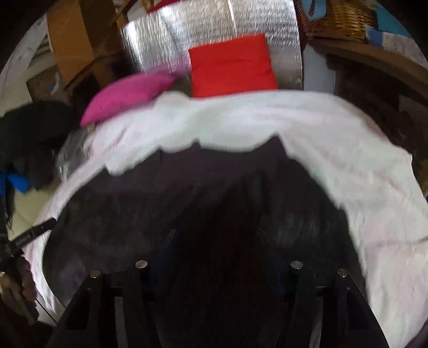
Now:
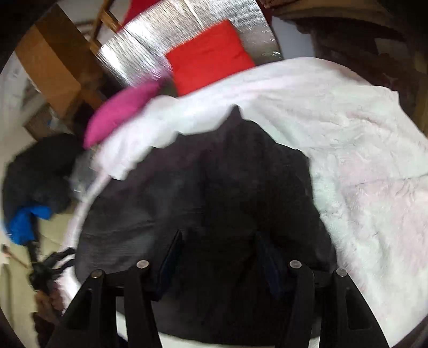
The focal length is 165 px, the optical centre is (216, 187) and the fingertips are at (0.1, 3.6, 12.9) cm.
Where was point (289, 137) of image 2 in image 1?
[325, 184]
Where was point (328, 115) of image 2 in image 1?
[357, 168]
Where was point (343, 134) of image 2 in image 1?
[369, 192]
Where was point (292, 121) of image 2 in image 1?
[326, 167]
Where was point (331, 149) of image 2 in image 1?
[358, 206]
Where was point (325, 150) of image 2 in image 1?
[354, 205]
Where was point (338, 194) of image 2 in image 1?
[359, 250]
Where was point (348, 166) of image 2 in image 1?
[369, 225]
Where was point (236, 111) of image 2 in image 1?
[277, 140]
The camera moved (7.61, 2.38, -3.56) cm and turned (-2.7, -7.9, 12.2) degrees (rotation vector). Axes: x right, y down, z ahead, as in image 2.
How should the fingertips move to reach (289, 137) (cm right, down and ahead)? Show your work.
Same point in image 1: (325, 184)
Lens distortion: too large to triangulate
Depth ≈ 22.5 cm
Right of the camera ≈ 11.1 cm
Down from the camera ≈ -7.6 cm
Offset = (right, down, depth) - fingertips = (11.1, -7.6, 22.5) - (0.1, 3.6, 12.9) = (11.0, -11.2, 9.6) cm
Would the fingertips close on that exact spot? no
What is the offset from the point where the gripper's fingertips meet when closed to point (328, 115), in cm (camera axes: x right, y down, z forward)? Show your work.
Same point in image 1: (357, 168)
Lens distortion: too large to triangulate
Depth ≈ 21.0 cm
Right of the camera ≈ 18.9 cm
Down from the camera ≈ -12.2 cm
Offset = (right, down, depth) - fingertips = (18.9, -12.2, 21.0) - (0.1, 3.6, 12.9) = (18.8, -15.8, 8.1) cm
Would the fingertips close on that exact spot? no
